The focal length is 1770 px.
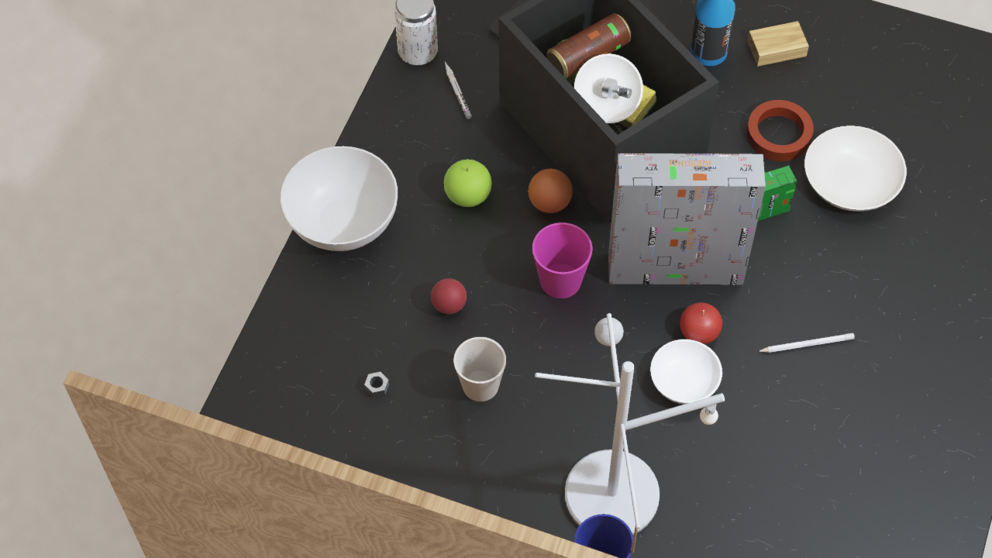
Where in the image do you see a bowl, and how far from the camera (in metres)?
(339, 198), 2.861 metres

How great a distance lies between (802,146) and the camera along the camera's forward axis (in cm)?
288.5

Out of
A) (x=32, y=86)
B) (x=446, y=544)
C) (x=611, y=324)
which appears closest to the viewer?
(x=446, y=544)

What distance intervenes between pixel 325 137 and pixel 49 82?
632 mm

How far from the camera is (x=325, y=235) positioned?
2.825m

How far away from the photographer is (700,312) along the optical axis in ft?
8.816

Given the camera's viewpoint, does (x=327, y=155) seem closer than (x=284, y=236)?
Yes

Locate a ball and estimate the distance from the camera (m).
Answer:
[550,191], 2.794 m

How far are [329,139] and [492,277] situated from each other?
1.125 m

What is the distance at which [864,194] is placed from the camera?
286.0 cm

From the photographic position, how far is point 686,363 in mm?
2706

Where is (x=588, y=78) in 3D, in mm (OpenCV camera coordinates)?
(146, -315, 2779)

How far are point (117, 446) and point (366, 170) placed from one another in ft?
2.407

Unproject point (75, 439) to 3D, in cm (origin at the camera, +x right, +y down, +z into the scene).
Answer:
(-82.2, 31.5, 345.7)

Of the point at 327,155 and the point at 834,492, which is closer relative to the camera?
the point at 834,492

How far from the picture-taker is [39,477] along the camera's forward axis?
11.212 feet

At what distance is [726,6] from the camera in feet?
9.472

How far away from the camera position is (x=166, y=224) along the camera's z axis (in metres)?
3.709

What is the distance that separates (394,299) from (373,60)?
1270mm
